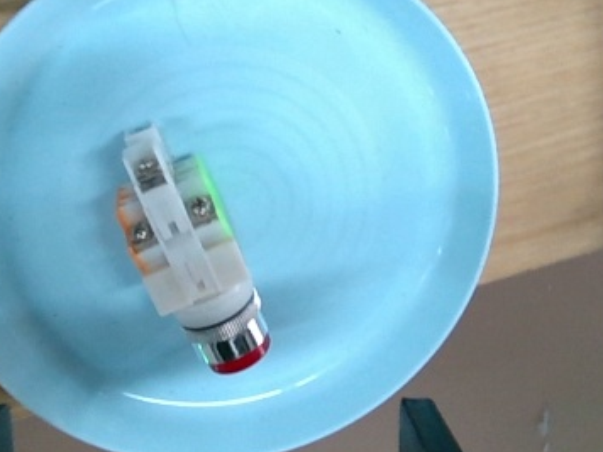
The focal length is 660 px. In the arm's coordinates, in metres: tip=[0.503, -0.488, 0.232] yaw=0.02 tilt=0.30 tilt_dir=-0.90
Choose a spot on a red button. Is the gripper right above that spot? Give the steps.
Red button: at (190, 251)
Spot straight below the gripper: (191, 325)
Error right in the picture: about 0.002 m
Error up in the picture: about 0.028 m
Picture right, in the arm's axes = (cos(yaw), sin(yaw)) = (cos(0.02), sin(0.02)) = (1.000, 0.020)
Picture up, in the arm's axes = (-sin(yaw), cos(yaw)) = (-0.020, 1.000)
Move = error right * picture right + error up * picture up = 0.002 * (1.000, 0.020) + 0.028 * (-0.020, 1.000) = (0.001, 0.028) m
Target = tip + move = (0.503, -0.488) + (0.001, 0.028) = (0.504, -0.460) m
Distance to move = sqrt(0.001^2 + 0.028^2) = 0.028 m
Lined up (within 0.02 m)? 0.028 >= 0.02, so no
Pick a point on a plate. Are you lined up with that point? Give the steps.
Plate: at (339, 144)
Spot straight below the gripper: (191, 325)
Error right in the picture: about 0.059 m
Error up in the picture: about 0.044 m
Picture right, in the arm's axes = (cos(yaw), sin(yaw)) = (cos(0.02), sin(0.02)) = (1.000, 0.020)
Picture up, in the arm's axes = (-sin(yaw), cos(yaw)) = (-0.020, 1.000)
Move = error right * picture right + error up * picture up = 0.059 * (1.000, 0.020) + 0.044 * (-0.020, 1.000) = (0.058, 0.045) m
Target = tip + move = (0.503, -0.488) + (0.058, 0.045) = (0.561, -0.443) m
Distance to move = sqrt(0.058^2 + 0.045^2) = 0.073 m
Lined up (within 0.02 m)? 0.073 >= 0.02, so no
